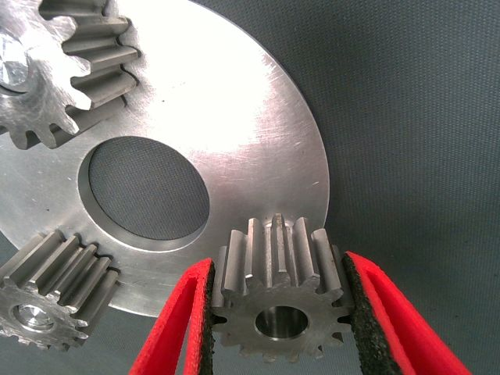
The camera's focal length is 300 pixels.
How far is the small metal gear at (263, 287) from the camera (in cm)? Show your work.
Actual size ~ 3.8 cm
Edge pixels: (213, 287), (348, 287)
Size in the image = 348 - 213 = 135 px
Distance = focal length * actual size / size in the image = 300 * 3.8 / 135 = 8.4 cm
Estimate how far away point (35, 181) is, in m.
0.111
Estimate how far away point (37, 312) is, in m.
0.109
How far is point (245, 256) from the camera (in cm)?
8.8
